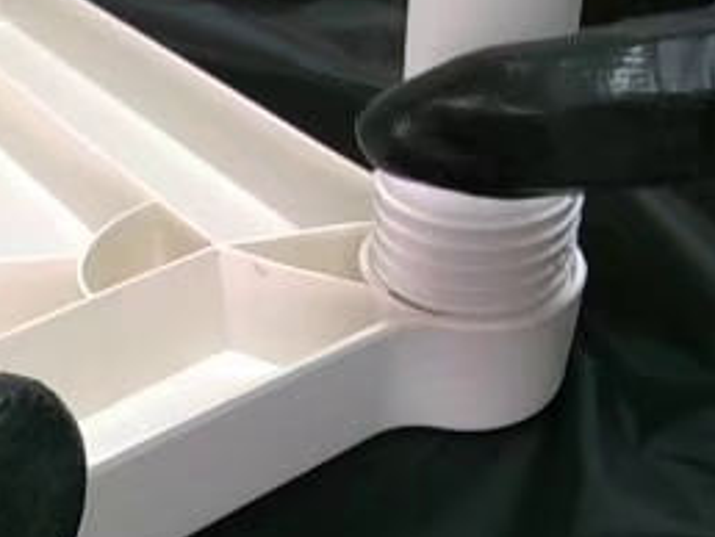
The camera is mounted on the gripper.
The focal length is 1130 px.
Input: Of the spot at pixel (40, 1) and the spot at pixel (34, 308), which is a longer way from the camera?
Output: The spot at pixel (40, 1).
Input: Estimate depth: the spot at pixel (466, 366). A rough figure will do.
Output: 238mm.
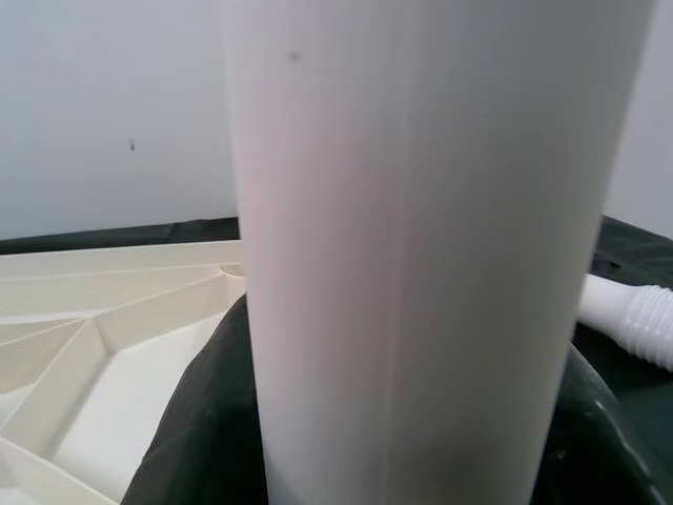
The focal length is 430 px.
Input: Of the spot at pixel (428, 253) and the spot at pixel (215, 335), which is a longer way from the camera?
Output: The spot at pixel (215, 335).
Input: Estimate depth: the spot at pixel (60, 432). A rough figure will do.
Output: 205mm.
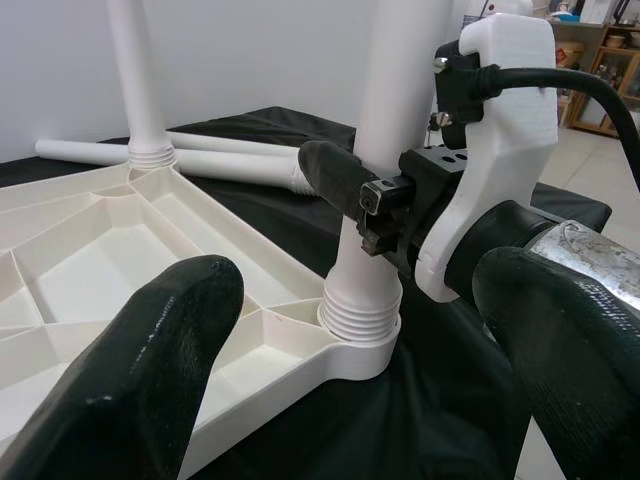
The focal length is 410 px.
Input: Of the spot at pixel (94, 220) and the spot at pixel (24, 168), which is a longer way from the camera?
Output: The spot at pixel (24, 168).
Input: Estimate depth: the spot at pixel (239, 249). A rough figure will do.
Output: 331mm.
